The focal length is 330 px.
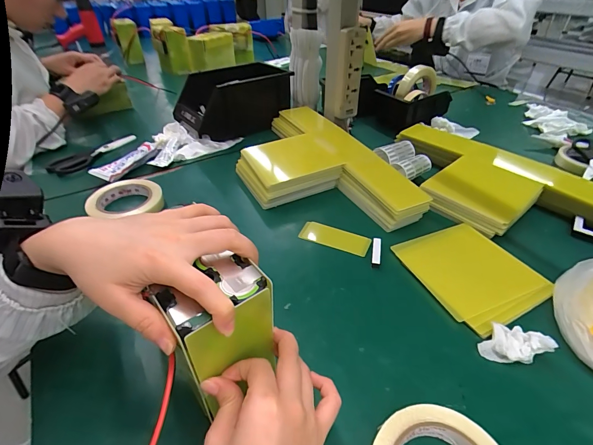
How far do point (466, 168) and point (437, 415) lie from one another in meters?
0.43

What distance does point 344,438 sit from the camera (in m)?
0.29

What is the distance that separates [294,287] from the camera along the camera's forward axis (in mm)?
425

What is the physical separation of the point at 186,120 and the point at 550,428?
2.441 ft

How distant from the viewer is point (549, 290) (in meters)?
0.41

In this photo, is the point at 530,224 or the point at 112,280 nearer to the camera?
the point at 112,280

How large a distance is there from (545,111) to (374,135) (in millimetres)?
435

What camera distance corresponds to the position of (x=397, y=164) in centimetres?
59.7

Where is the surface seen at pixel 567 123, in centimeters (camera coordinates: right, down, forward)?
(60.7, -22.2, 74.1)

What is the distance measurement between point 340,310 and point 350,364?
0.07 m

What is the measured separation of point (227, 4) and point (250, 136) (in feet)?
3.73

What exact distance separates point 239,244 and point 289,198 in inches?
12.49

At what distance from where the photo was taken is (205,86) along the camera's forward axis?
0.70 metres

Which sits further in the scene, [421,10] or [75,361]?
[421,10]

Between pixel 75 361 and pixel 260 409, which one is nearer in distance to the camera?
pixel 260 409

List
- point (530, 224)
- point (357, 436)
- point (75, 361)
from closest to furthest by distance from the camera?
point (357, 436) < point (75, 361) < point (530, 224)

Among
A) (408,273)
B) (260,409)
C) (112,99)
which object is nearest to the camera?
(260,409)

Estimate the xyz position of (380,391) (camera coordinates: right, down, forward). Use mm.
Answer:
(82, 166, 325)

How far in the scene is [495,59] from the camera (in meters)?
1.08

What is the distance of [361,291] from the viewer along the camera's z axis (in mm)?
420

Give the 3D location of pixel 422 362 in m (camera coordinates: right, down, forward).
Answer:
(0.133, 0.148, 0.349)

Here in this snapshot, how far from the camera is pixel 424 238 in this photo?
48.9cm

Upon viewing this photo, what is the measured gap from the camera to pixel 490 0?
1.02 meters
